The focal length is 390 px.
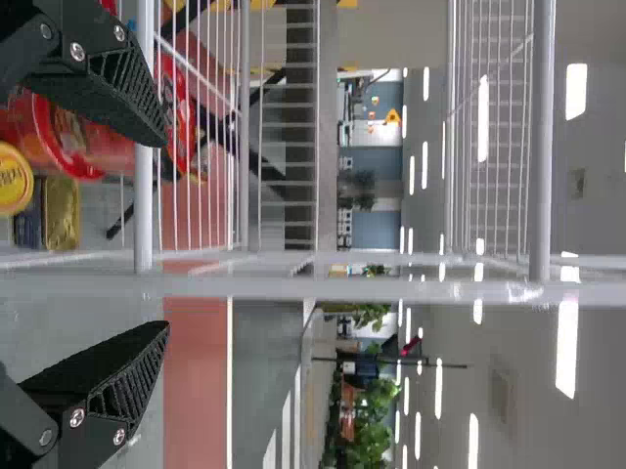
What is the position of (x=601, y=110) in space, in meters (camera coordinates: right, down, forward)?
(1.627, -0.699, 2.189)

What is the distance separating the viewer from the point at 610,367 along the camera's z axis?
2195 mm

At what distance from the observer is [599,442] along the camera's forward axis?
230.2cm

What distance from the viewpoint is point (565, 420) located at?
2643mm

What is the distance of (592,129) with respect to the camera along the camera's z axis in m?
2.256

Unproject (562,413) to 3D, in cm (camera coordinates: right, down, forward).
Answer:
(172.5, 128.3, 268.3)

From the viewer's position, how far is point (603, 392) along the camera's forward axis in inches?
89.06

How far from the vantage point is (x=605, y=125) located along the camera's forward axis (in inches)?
85.19

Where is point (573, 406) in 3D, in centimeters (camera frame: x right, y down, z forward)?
(171.3, 117.4, 255.2)

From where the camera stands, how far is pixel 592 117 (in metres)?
2.249

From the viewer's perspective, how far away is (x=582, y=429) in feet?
8.057

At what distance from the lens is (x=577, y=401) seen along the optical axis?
2514mm
